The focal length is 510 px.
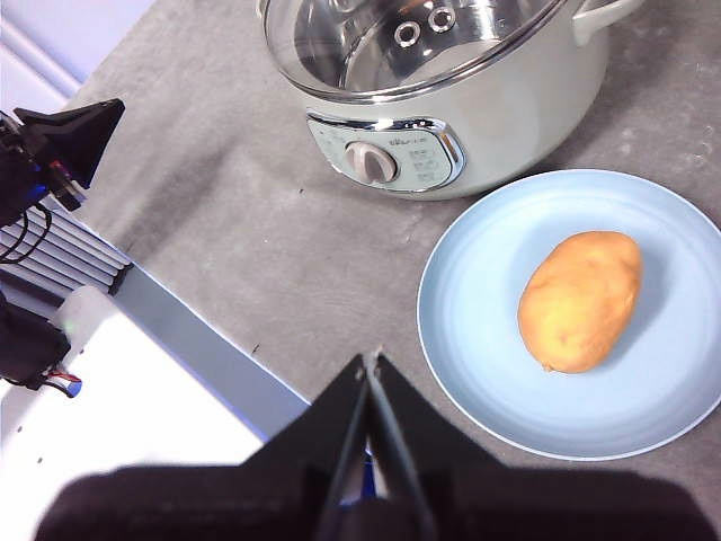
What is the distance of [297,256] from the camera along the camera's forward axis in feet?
1.518

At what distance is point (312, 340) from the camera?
0.419 m

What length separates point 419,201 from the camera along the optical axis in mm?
437

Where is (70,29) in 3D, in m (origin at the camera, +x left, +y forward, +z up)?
(0.735, 1.248, 0.587)

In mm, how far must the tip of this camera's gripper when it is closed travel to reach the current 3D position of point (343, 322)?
283

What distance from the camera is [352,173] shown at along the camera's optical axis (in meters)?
0.391

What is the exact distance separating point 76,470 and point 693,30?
65.0cm

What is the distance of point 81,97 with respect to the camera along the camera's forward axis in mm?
735

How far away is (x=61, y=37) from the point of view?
1.240 metres

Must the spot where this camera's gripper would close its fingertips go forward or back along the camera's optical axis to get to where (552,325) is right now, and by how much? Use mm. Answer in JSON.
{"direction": "forward", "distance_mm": 165}

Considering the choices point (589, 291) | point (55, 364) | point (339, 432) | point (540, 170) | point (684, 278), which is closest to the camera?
point (339, 432)

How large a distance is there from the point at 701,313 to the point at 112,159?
2.096 feet

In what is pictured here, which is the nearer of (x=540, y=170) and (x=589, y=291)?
(x=589, y=291)

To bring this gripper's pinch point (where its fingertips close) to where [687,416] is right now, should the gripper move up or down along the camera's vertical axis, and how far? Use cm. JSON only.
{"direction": "down", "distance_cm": 5.8}

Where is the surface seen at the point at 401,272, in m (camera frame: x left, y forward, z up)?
(-0.026, 0.415, -0.003)

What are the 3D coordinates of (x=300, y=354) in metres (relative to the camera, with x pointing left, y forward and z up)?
(0.057, 0.418, -0.071)

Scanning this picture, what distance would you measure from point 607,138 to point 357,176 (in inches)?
7.76

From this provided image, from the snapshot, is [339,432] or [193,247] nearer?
[339,432]

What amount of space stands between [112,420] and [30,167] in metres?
0.233

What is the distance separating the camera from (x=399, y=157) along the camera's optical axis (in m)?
0.351

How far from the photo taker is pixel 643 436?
0.964 feet

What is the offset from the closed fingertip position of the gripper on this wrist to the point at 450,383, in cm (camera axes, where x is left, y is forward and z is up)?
(-5.5, 21.2, -5.2)

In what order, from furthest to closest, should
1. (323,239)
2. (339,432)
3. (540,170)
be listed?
(323,239) → (540,170) → (339,432)

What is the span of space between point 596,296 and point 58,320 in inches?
21.24

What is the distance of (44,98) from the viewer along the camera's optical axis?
4.172 ft

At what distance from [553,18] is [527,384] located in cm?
22.6

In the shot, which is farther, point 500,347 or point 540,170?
point 540,170
